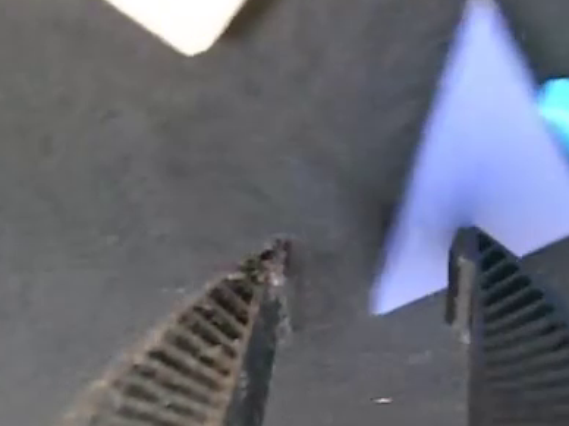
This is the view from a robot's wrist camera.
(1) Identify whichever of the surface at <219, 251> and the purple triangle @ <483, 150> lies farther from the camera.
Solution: the surface at <219, 251>
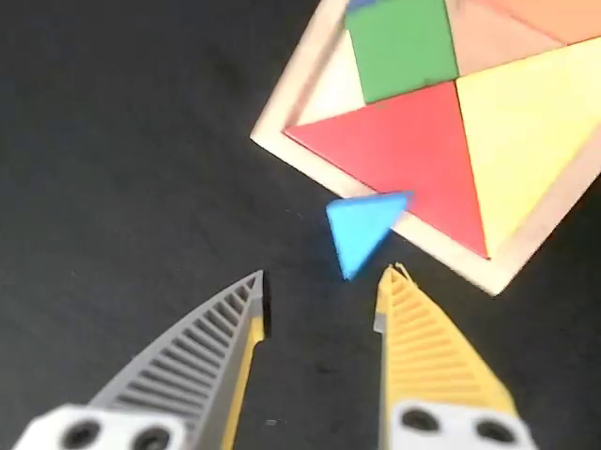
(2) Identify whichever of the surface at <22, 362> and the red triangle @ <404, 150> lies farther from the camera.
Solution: the surface at <22, 362>
